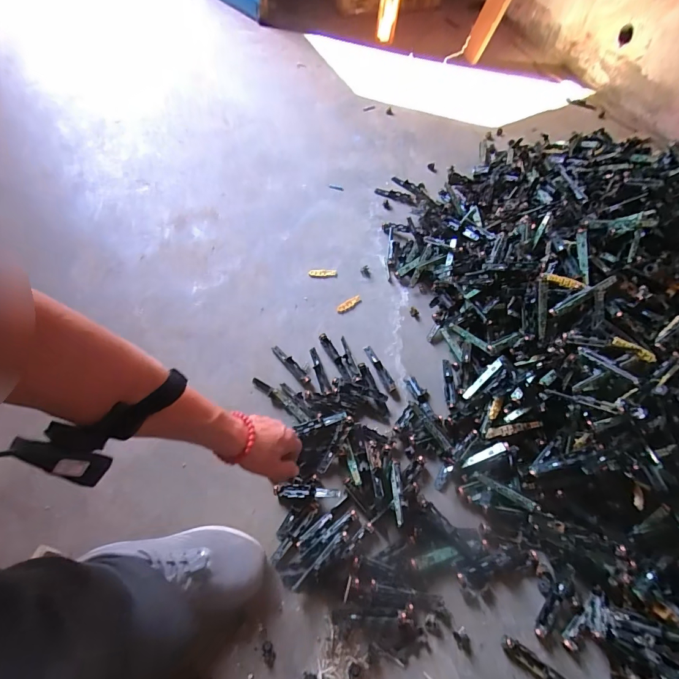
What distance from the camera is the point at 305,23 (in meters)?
1.351

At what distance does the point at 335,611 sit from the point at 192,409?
0.385 metres

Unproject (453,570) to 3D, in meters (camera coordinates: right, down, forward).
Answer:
(0.167, 0.339, 0.562)

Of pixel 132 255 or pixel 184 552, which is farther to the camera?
pixel 132 255

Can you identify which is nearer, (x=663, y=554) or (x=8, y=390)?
(x=8, y=390)

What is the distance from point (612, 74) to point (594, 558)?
1195 mm

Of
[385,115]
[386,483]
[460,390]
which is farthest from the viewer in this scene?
[385,115]

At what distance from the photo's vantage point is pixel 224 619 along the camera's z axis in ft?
1.714

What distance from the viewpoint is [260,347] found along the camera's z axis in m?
0.744

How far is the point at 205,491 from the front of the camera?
631 millimetres

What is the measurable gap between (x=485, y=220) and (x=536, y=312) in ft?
0.929

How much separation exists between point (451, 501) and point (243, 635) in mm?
358

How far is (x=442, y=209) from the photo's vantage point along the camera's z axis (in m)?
0.876

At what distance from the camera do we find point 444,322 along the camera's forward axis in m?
0.755

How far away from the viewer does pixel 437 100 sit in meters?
1.241

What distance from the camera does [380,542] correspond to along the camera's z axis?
595mm

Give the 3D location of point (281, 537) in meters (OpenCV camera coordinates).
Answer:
(-0.089, 0.302, 0.586)

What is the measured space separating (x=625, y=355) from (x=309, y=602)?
22.92 inches

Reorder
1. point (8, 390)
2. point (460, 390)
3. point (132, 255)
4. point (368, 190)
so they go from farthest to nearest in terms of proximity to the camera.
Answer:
point (368, 190) > point (132, 255) > point (460, 390) > point (8, 390)

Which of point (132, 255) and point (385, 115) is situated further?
point (385, 115)

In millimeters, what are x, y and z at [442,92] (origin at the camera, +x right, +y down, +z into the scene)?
(325, -782, 1216)

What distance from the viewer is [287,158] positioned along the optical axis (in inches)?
41.36

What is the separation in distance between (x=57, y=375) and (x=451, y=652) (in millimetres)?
603
